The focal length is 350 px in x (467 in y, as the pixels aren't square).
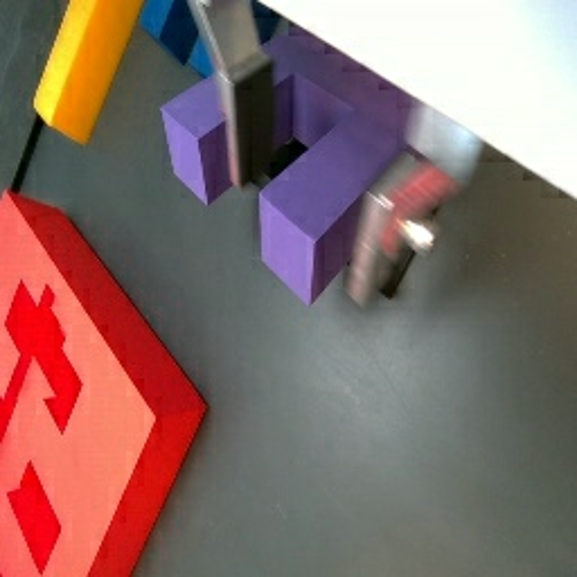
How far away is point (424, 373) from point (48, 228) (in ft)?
1.017

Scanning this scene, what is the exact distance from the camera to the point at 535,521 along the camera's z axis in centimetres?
16.8

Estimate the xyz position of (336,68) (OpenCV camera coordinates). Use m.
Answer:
(0.029, -0.089, 0.187)

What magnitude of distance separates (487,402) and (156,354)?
0.705ft

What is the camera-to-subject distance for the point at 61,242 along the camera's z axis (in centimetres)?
29.9

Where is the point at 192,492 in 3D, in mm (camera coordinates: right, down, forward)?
(-65, 110, 257)

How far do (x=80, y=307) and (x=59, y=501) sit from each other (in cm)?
10.1

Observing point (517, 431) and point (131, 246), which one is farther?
point (131, 246)

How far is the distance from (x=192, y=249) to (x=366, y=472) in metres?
0.173

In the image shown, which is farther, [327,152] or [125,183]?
[125,183]

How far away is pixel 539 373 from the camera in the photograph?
0.567ft

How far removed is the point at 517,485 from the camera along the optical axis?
0.173 m

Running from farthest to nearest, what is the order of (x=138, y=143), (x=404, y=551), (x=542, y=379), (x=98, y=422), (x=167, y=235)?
(x=138, y=143) > (x=167, y=235) > (x=98, y=422) > (x=404, y=551) > (x=542, y=379)

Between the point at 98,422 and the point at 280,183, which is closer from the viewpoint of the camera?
the point at 280,183

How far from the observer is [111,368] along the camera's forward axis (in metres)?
0.229

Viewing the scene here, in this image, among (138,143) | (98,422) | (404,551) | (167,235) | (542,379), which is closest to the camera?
(542,379)

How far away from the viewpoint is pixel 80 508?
0.231m

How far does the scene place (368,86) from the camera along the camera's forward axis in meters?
0.179

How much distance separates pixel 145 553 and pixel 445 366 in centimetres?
24.3

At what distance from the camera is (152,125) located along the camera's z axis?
1.013ft

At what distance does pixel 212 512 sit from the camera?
0.813 feet

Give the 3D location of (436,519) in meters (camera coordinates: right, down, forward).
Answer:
(0.083, 0.092, 0.187)

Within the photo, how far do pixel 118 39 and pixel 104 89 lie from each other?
0.120 feet
